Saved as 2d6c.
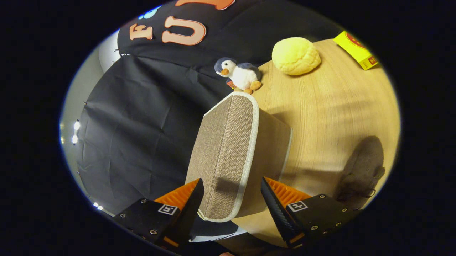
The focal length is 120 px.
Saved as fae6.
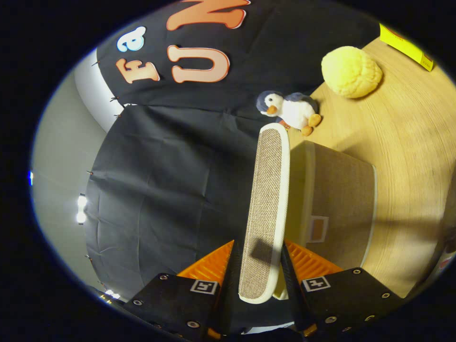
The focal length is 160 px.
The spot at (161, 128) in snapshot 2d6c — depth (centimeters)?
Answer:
75.4 centimetres.
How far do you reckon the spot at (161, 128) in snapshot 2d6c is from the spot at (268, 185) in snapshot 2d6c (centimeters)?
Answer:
85.4 centimetres.
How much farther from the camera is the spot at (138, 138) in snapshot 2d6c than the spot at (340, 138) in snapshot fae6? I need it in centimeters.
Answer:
32.6 centimetres.
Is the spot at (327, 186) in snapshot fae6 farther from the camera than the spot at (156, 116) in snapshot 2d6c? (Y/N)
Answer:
N.
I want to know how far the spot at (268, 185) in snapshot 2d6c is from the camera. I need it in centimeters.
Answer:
12.0 centimetres.
